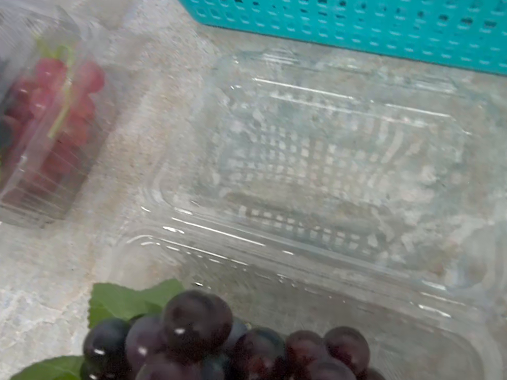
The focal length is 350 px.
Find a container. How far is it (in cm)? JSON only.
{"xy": [307, 177], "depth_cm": 23.6}
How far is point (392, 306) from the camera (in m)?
0.208
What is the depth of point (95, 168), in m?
0.261
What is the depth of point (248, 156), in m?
0.245
